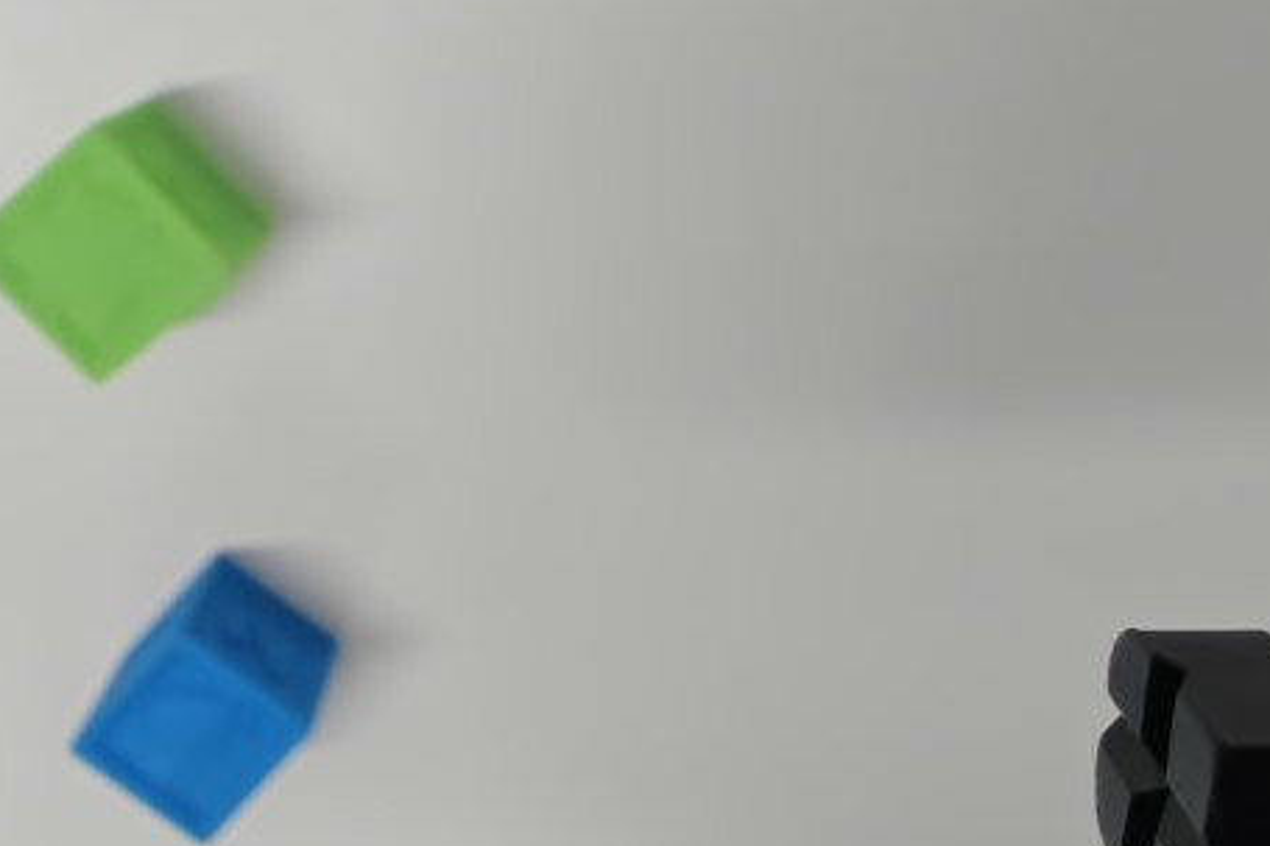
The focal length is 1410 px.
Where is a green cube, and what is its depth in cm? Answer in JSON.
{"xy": [118, 241], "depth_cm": 39.8}
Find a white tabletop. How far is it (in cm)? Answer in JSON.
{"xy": [863, 168], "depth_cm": 44.1}
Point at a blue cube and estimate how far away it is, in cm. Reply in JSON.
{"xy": [205, 696], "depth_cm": 43.3}
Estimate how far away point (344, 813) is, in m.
0.503
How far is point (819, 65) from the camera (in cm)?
43.2
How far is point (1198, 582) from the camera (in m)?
0.477
